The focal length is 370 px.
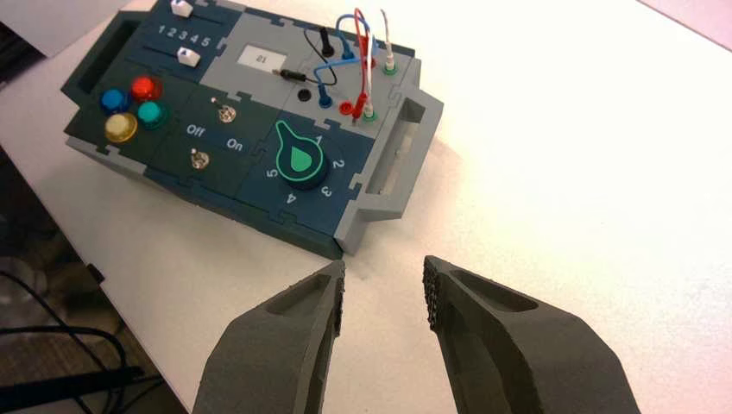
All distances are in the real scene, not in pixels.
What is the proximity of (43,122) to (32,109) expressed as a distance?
32 millimetres

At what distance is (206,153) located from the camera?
0.353 meters

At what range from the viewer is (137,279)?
0.411 m

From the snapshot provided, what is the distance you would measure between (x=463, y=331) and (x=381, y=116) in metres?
0.270

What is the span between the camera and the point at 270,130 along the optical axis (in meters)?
0.356

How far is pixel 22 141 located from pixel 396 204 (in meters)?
0.517

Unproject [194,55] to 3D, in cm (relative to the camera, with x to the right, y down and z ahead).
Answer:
(-17.8, -15.7, 38.2)

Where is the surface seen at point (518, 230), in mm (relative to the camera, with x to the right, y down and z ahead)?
(165, 28, 393)

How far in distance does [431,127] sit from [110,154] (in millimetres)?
318

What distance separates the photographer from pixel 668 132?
409mm

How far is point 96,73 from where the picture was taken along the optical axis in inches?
16.06

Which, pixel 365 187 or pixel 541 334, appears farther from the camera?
pixel 365 187

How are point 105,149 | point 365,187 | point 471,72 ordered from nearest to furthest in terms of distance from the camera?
point 365,187
point 105,149
point 471,72

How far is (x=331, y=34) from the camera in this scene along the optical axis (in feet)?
1.272

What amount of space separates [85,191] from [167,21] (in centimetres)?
23.0

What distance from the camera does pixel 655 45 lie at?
1.454 ft

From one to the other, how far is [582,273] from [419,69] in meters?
0.267

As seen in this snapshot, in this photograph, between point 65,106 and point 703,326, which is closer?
point 703,326

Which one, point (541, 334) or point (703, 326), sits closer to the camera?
point (541, 334)

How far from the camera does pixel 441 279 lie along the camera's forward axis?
118 millimetres

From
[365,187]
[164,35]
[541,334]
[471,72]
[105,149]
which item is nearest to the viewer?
[541,334]

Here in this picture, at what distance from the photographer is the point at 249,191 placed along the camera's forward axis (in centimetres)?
33.6

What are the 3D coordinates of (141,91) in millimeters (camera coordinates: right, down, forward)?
(-228, -116, 374)
